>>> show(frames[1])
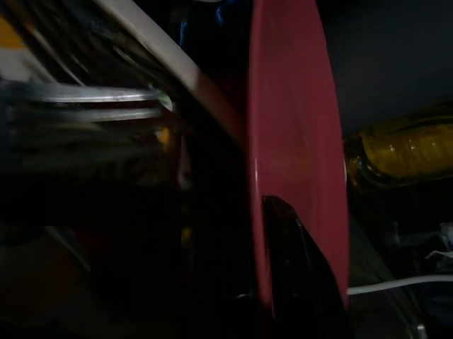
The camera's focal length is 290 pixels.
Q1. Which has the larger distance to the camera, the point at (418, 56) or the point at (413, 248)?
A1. The point at (413, 248).

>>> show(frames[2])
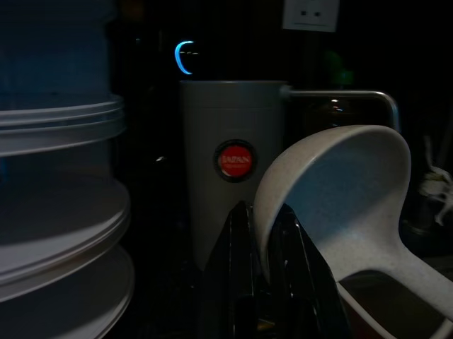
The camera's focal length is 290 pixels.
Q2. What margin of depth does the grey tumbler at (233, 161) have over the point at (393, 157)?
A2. 20 cm.

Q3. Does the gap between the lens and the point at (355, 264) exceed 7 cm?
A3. Yep.

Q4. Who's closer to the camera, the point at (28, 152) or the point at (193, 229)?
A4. The point at (28, 152).

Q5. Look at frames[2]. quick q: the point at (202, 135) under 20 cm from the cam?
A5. Nope.

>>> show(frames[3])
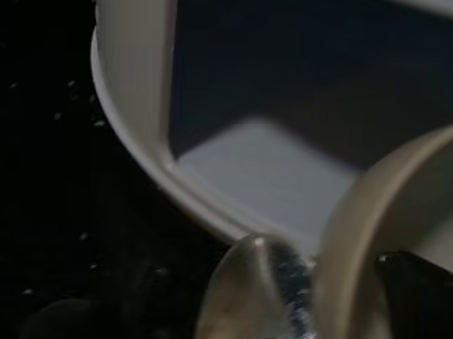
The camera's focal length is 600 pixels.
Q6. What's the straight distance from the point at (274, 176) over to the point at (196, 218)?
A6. 3 cm.

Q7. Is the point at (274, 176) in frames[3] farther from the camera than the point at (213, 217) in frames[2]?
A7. Nope.

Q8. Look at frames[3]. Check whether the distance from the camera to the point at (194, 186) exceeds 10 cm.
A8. Yep.

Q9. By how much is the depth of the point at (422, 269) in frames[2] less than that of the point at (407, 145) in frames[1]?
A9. 22 cm.

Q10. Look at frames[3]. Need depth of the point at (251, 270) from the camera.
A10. 13 cm.

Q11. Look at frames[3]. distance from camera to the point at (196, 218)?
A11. 19 cm.

